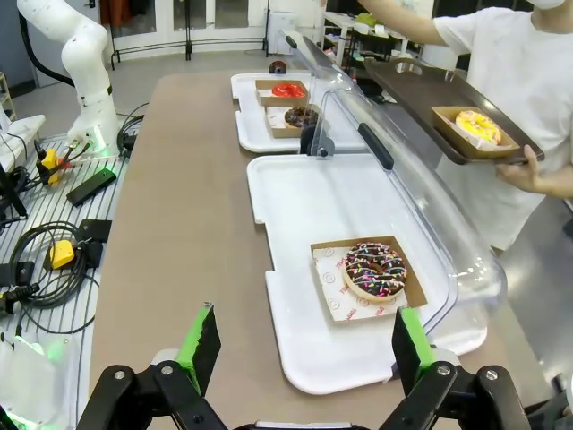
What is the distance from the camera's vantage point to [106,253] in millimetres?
474

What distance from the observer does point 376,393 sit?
35.6cm

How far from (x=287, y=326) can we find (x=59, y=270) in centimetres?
54.0

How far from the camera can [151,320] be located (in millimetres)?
404

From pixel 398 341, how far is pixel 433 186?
27.7 cm

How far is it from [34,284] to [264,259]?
19.55 inches

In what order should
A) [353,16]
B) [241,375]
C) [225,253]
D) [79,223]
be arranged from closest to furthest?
1. [241,375]
2. [225,253]
3. [79,223]
4. [353,16]

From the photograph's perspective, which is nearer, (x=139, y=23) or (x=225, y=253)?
(x=225, y=253)

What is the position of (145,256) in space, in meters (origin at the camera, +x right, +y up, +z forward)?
(-0.223, -0.054, 0.478)

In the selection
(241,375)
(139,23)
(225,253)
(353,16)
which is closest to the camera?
(241,375)

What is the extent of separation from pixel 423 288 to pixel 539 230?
229.1cm

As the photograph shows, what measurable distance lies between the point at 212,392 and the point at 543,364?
1.82 m

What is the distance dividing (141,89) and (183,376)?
11.995 feet

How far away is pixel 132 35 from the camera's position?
3676mm

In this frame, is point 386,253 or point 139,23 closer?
point 386,253

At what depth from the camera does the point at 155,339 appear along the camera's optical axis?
385 mm

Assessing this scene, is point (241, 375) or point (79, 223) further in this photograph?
point (79, 223)

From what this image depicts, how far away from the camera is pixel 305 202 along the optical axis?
577 mm

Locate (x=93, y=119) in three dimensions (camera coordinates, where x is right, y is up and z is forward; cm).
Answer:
(-58.9, 31.2, 83.3)

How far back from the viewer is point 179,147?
69.6 centimetres

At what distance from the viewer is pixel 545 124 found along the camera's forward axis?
0.48 m

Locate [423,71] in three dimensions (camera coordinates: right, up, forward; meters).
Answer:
(0.333, 0.370, 0.690)

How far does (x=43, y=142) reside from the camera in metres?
0.94
